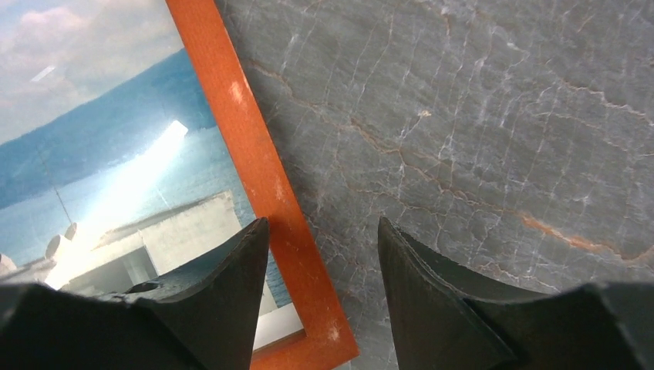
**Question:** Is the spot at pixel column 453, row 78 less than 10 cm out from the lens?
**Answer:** No

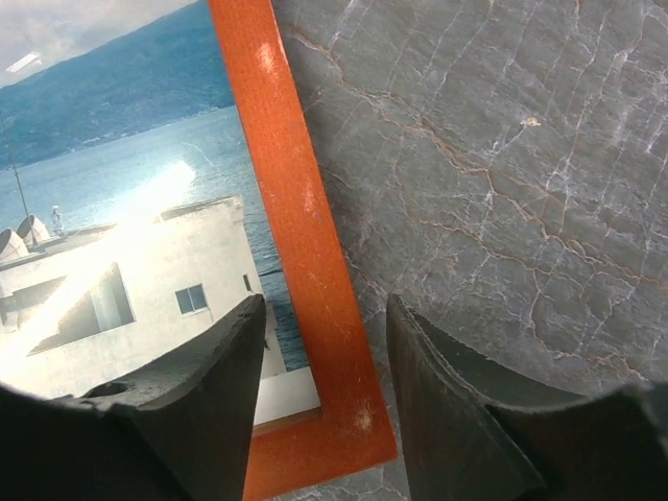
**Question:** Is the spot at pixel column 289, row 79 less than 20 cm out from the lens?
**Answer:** Yes

